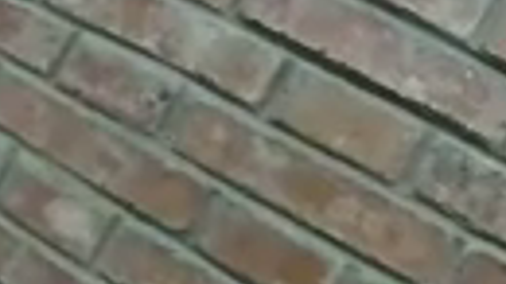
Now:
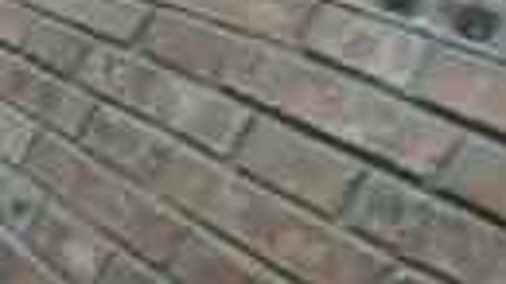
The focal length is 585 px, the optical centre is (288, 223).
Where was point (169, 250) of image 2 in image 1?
[190, 215]
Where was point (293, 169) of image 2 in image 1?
[342, 124]
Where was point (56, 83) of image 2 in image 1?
[14, 2]
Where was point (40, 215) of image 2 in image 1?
[9, 169]
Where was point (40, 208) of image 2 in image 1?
[8, 159]
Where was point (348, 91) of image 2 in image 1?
[404, 37]
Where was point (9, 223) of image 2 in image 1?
out of view
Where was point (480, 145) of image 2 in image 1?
out of view
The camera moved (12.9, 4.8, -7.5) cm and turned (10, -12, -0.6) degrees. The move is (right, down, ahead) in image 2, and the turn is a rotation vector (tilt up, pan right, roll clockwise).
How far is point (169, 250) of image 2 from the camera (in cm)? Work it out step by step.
Same point in image 1: (190, 215)
Lens distortion: small
With the camera's turn undone = (190, 215) rotated by (-10, 12, 0.6) degrees = (313, 317)
Shift in x = 313 - 169 = 144 px
Pixels from centre = 313 - 288 = 25 px
Depth = (focal length * move right - pixels from centre * move ahead) / shift = (585 * 12.9 - 25 * (-7.5)) / 144 = (7546.5 - (-187.5)) / 144 = 7734 / 144 = 53.7 cm
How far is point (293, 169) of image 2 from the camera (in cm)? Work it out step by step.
Same point in image 1: (342, 124)
Lens distortion: small
With the camera's turn undone = (342, 124) rotated by (-10, 12, 0.6) degrees = (469, 227)
Shift in x = 469 - 293 = 176 px
Pixels from centre = 469 - 288 = 181 px
Depth = (focal length * move right - pixels from centre * move ahead) / shift = (585 * 12.9 - 181 * (-7.5)) / 176 = (7546.5 - (-1357.5)) / 176 = 8904 / 176 = 50.6 cm
